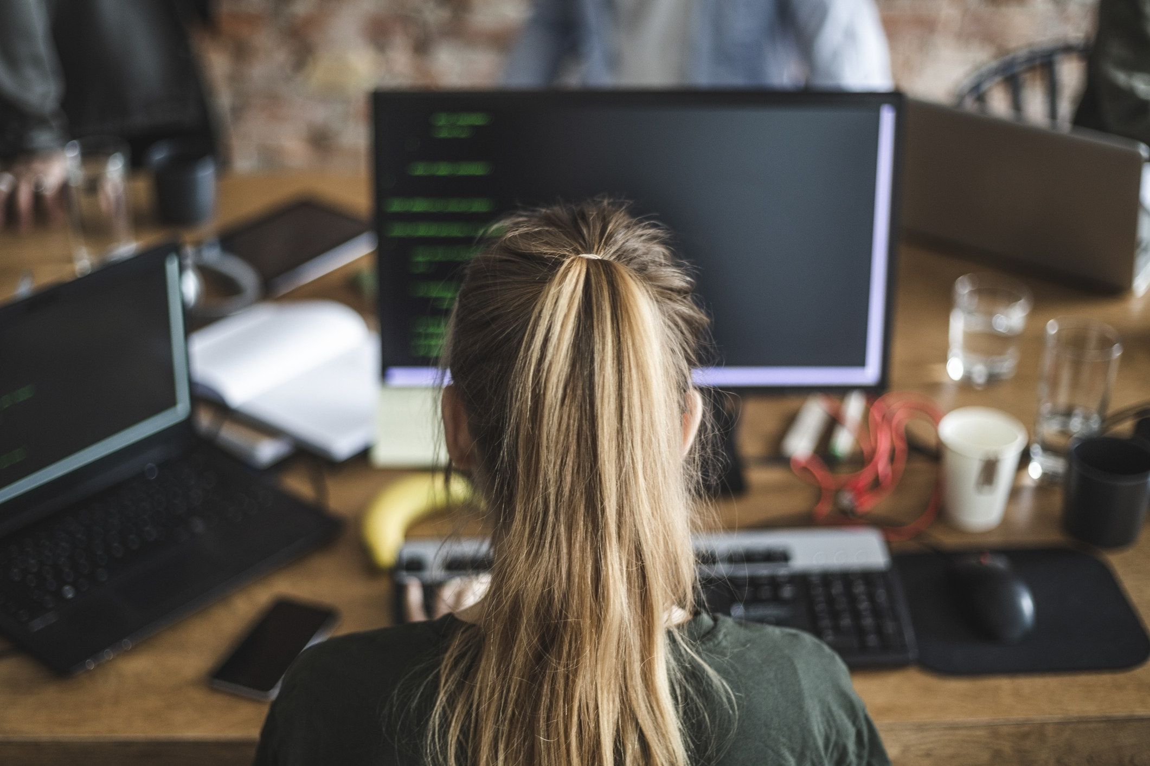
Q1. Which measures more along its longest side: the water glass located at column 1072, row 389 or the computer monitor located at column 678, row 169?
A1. The computer monitor

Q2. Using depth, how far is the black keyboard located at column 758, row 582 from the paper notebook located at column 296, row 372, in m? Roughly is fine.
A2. 0.5 meters

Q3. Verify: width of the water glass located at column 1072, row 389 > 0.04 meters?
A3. Yes

